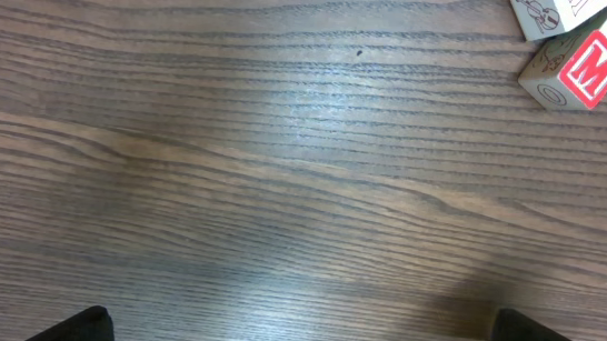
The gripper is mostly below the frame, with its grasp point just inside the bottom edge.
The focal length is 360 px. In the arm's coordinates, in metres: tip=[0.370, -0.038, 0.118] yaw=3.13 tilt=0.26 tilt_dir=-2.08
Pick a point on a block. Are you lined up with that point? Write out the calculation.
Block: at (547, 17)
Where the gripper would land: (267, 210)
Gap right in the picture: about 0.146 m
Gap up in the picture: about 0.109 m
Picture right, in the arm's axes = (cos(yaw), sin(yaw)) = (cos(3.13), sin(3.13)) = (-1.000, 0.012)
Picture up, in the arm's axes = (-sin(yaw), cos(yaw)) = (-0.012, -1.000)
Move = gap right * picture right + gap up * picture up = 0.146 * (-1.000, 0.012) + 0.109 * (-0.012, -1.000) = (-0.147, -0.107) m
Goal = tip + move = (0.370, -0.038) + (-0.147, -0.107) = (0.223, -0.145) m
Length of the move = sqrt((-0.147)^2 + (-0.107)^2) = 0.182 m
Lined up (within 0.02 m)? 0.182 >= 0.02, so no
